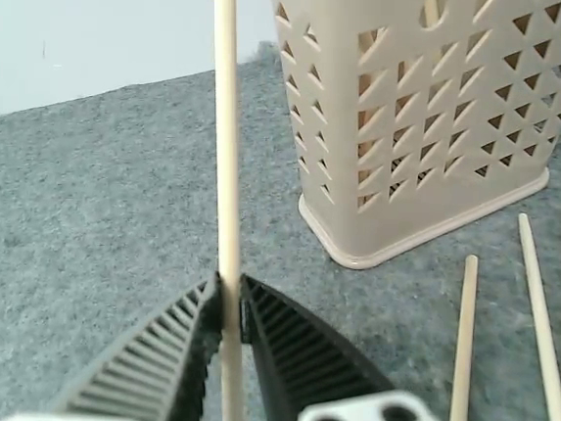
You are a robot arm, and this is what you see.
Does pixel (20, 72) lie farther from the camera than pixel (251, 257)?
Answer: Yes
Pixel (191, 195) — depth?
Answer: ~11.8 inches
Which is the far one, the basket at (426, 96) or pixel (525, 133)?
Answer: Pixel (525, 133)
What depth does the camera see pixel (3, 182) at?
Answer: ~13.7 inches
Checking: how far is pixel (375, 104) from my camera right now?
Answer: ~7.0 inches
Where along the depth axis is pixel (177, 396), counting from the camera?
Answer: ~3.2 inches
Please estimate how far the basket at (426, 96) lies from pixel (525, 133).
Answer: ~3.0 inches
